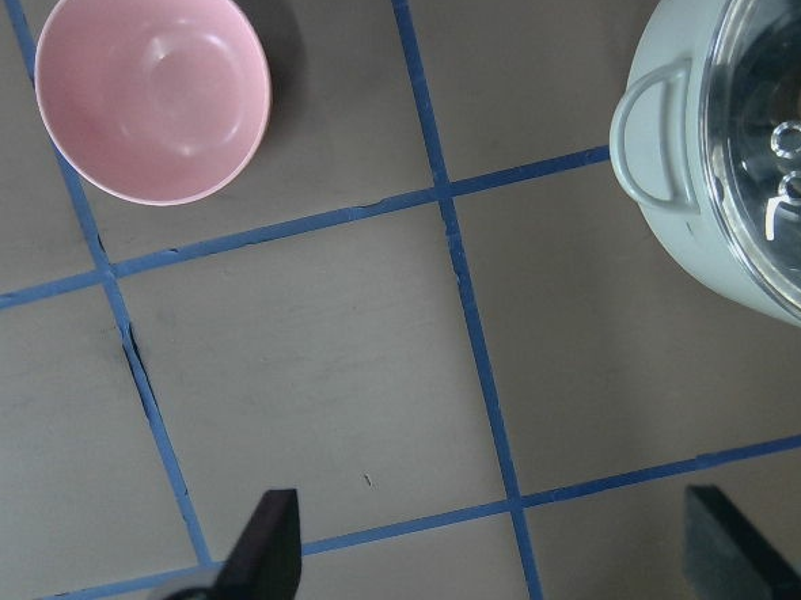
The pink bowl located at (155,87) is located 35.4 centimetres from the end effector's fingertips.
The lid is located 33.7 centimetres from the end effector's fingertips.
